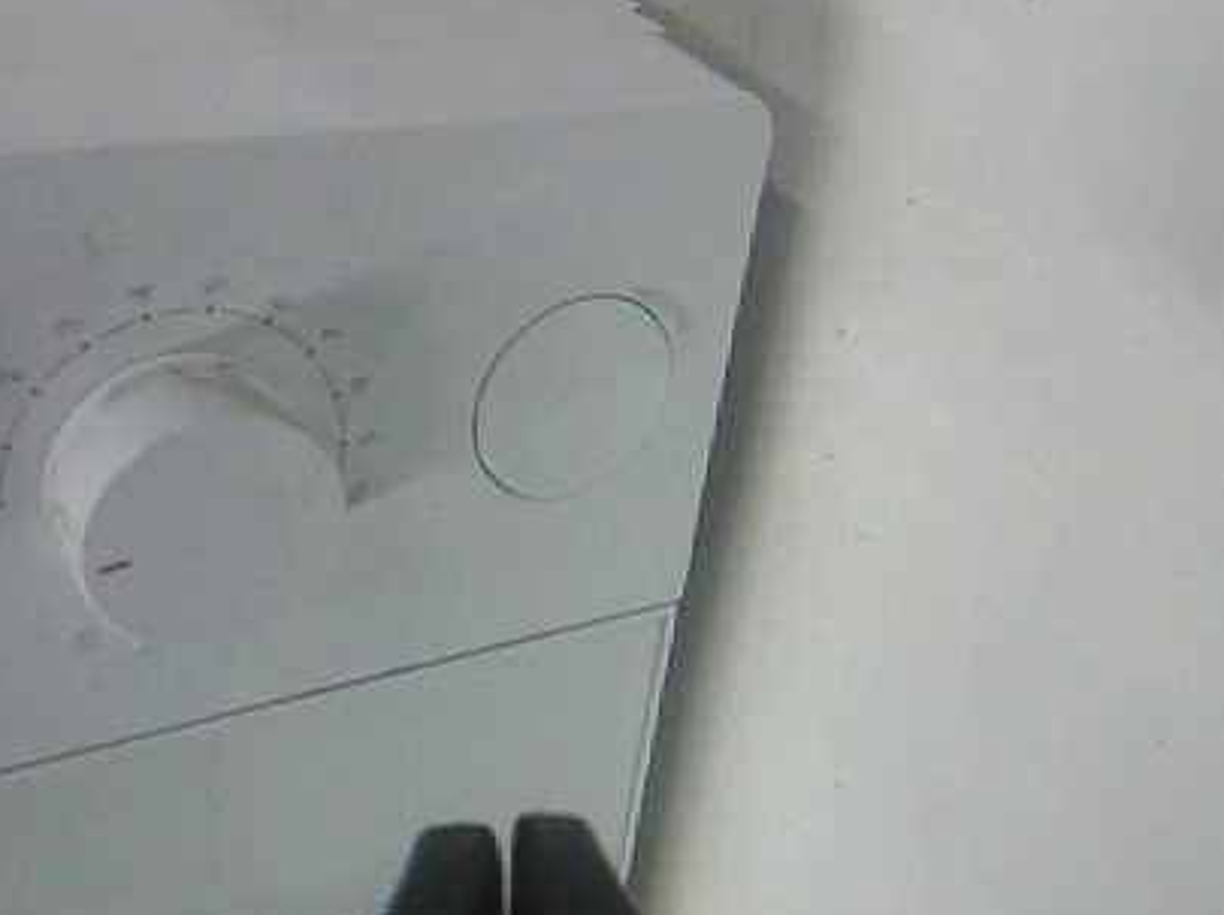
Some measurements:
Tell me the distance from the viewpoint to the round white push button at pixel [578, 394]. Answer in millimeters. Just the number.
229

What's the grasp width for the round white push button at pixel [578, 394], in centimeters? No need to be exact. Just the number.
3

